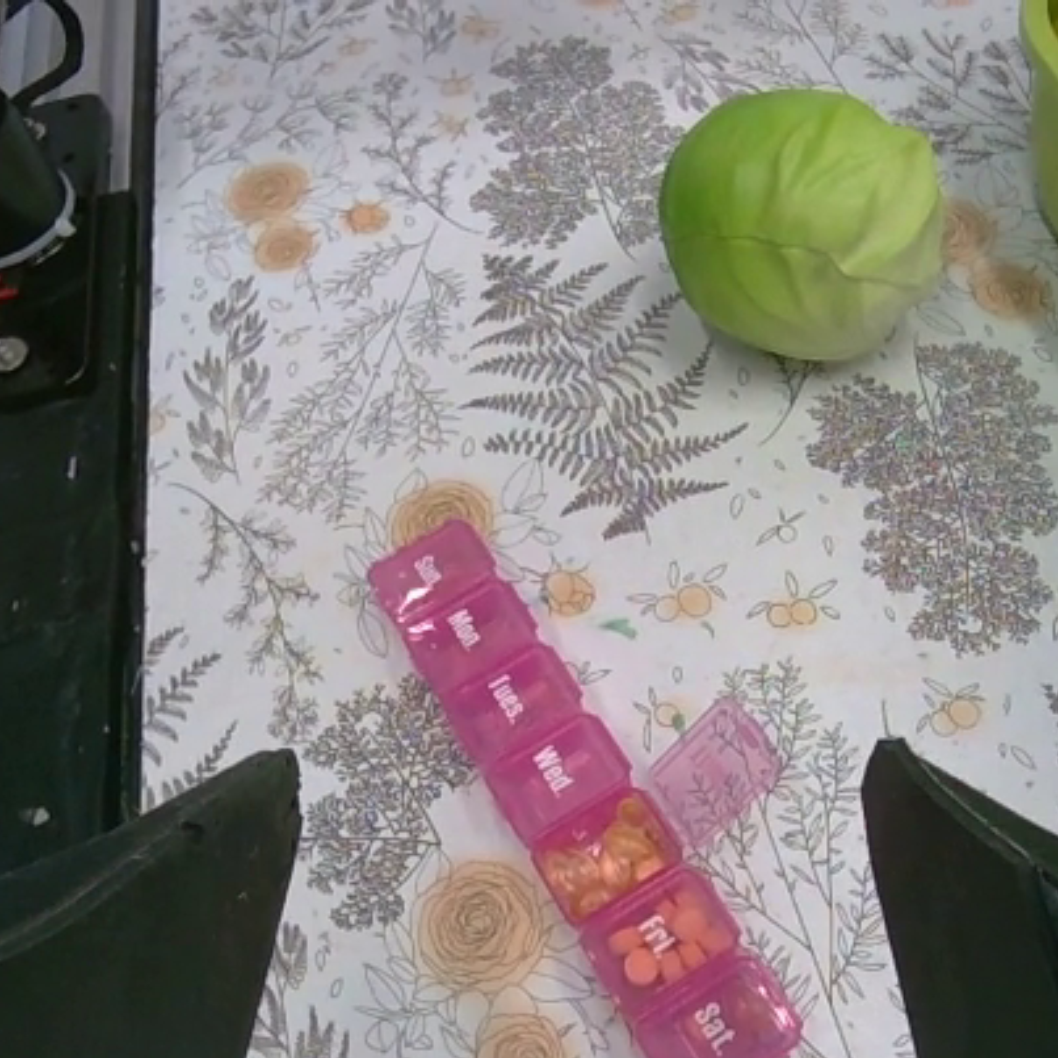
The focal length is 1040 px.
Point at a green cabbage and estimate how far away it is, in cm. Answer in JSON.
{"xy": [804, 208], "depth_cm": 31.8}
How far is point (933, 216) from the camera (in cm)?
33.1
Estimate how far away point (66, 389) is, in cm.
43.2
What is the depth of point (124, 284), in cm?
46.0
